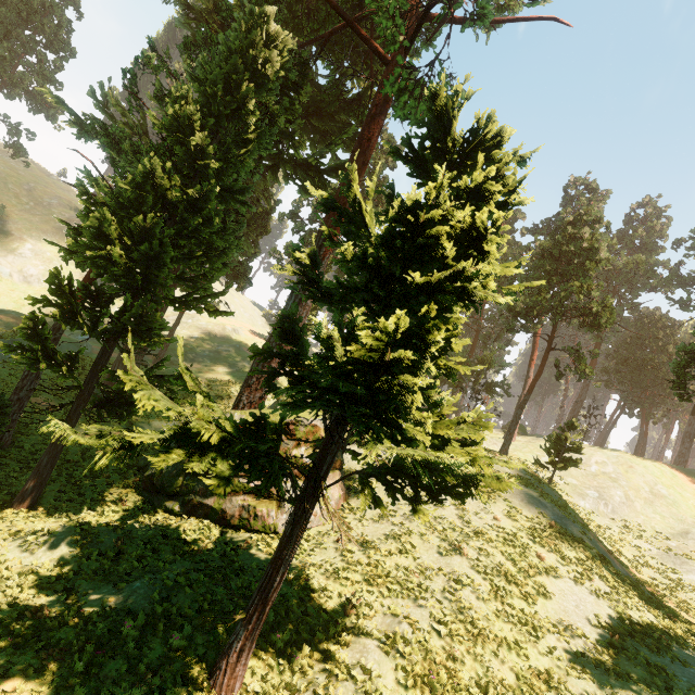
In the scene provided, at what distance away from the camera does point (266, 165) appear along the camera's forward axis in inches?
1061

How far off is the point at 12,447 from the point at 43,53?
56405 mm

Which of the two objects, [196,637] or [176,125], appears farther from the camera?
[176,125]

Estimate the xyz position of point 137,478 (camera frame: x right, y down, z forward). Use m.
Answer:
(-11.15, 6.94, 18.44)

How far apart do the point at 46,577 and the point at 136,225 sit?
12.5 meters

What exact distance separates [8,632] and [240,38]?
21.7 metres

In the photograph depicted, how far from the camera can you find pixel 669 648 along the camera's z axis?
12734 mm

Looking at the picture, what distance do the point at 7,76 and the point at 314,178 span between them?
47807mm

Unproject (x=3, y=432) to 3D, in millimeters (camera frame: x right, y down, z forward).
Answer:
(-17015, 4220, 17203)

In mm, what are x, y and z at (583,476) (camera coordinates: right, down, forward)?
(22260, 12128, 32750)

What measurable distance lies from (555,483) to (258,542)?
2803 cm

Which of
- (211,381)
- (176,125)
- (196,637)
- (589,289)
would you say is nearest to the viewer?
(196,637)

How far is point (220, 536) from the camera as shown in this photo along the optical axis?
14812mm

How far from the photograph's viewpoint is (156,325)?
45.6 feet

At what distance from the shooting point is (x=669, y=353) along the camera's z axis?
50.1 meters

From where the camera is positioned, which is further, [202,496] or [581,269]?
[581,269]

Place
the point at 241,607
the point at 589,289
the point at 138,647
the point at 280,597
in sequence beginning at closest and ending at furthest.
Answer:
the point at 138,647, the point at 241,607, the point at 280,597, the point at 589,289

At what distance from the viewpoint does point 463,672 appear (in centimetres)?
1025

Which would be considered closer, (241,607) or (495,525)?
(241,607)

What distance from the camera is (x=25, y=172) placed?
228 ft

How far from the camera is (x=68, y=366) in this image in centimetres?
1385

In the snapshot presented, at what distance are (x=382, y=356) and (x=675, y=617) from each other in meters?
23.0

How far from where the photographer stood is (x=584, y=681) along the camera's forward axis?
35.7ft
